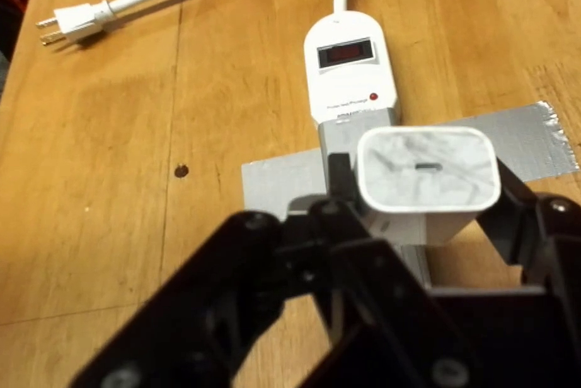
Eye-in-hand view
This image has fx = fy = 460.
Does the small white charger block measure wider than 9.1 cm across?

no

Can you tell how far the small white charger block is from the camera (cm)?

14.2

